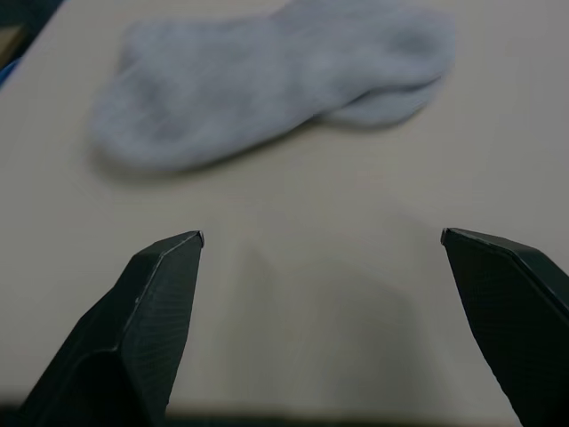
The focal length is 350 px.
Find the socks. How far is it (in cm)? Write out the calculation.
Location: (267, 79)
Endpoints: (93, 105), (454, 55)
Size in the image = √((454 − 93)² + (105 − 55)²) = 364 px
True size ≈ 19.6 cm
Depth = focal length × true size / size in the image = 350 × 19.6 / 364 = 18.8 cm
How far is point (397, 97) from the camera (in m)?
0.172
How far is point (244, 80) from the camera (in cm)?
18.7
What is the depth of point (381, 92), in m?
0.173
